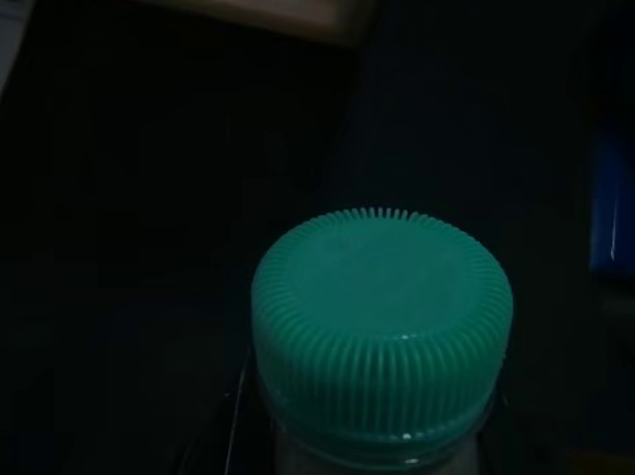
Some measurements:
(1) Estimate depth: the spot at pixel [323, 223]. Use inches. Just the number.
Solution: 3.1
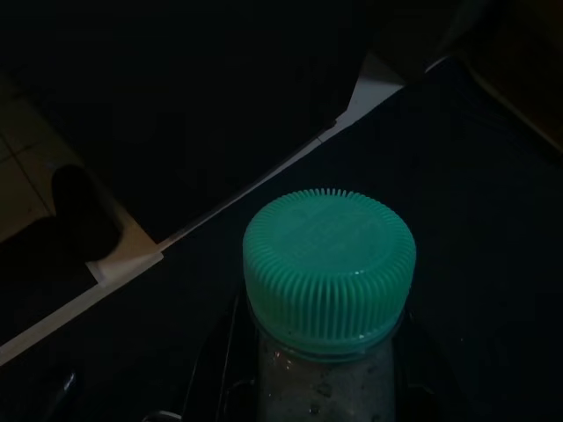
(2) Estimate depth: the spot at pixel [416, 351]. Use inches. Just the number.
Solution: 2.9
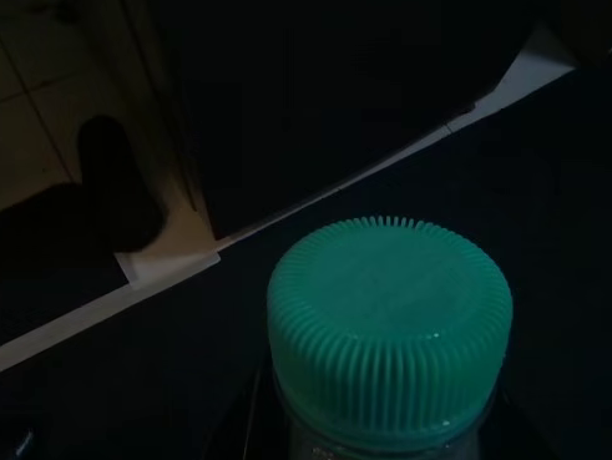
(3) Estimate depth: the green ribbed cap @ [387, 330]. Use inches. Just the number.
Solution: 2.4
